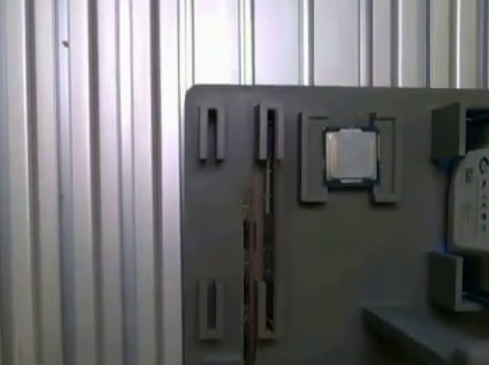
> For a two-finger grasp, how wide is the square silver processor chip located at 352,148 in inches? Digits only.
1.3
> Distance of the square silver processor chip located at 352,148 from the lens in inches? Digits only.
13.5
